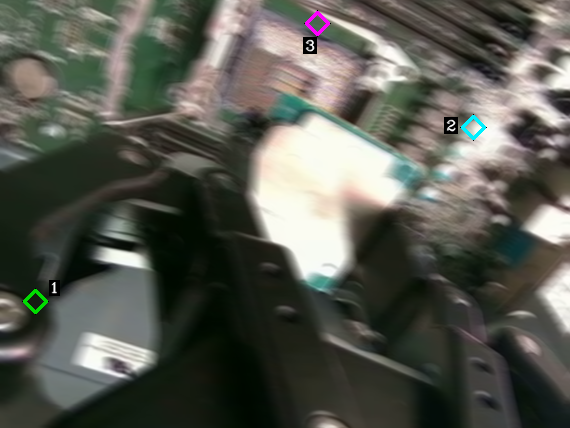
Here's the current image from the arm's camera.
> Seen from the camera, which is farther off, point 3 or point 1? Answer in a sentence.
Of point 3 and point 1, the one with the larger depth is point 3.
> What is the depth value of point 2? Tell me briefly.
The camera depth at point 2 is 0.252 m.
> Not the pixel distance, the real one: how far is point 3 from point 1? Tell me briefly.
The Euclidean distance from point 3 to point 1 measures 0.199 m.
